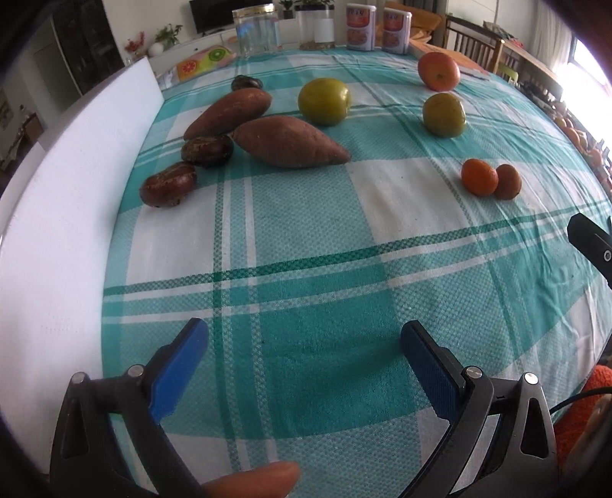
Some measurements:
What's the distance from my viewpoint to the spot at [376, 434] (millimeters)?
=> I'd say 88 millimeters.
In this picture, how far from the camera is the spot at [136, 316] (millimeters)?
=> 125 millimeters from the camera.
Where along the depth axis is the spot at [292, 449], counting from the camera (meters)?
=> That's 0.088 meters.
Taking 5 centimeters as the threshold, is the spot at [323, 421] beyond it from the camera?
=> yes
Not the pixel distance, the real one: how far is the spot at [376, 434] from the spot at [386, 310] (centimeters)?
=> About 6.7 centimeters.
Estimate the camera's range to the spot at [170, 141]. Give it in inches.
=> Roughly 8.5 inches from the viewpoint.
